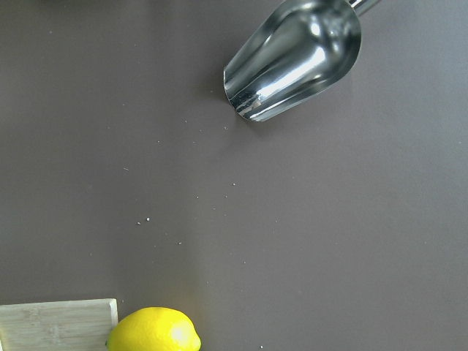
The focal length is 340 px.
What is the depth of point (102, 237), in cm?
37.5
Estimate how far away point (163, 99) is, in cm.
37.6
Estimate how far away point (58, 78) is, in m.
0.377
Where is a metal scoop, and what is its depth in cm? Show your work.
Position in the image: (306, 45)
Endpoints: (269, 17), (334, 82)
Span in pixels = sqrt((334 - 269)^2 + (82 - 17)^2) = 92 px
Real span: about 9.2 cm
Depth = focal length * real span / span in pixels = 340 * 9.2 / 92 = 34.0 cm
